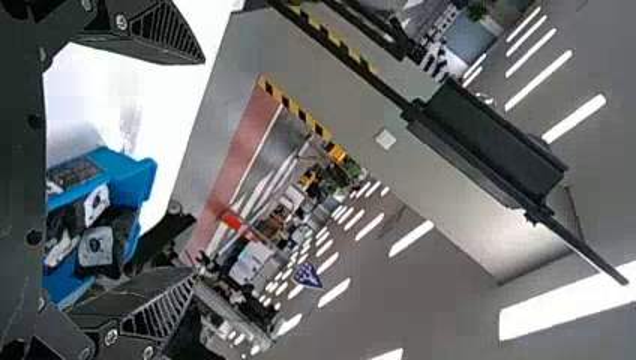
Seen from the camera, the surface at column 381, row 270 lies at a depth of 536.8 cm.
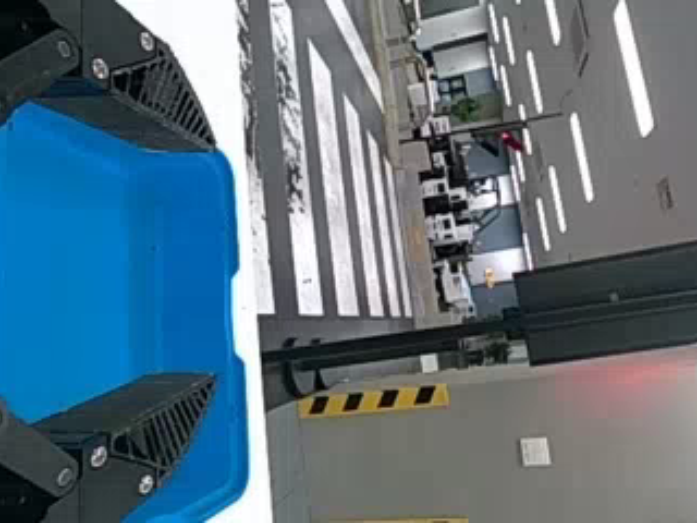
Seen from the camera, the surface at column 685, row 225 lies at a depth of 365.9 cm.
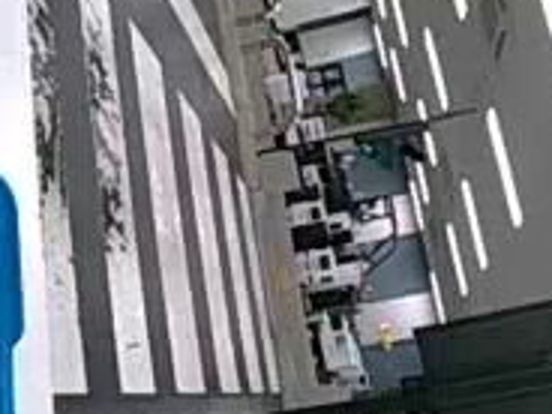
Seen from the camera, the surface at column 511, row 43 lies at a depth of 589.1 cm.
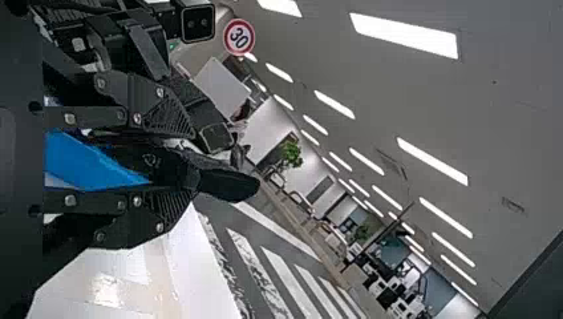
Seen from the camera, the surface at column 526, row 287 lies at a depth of 124.4 cm.
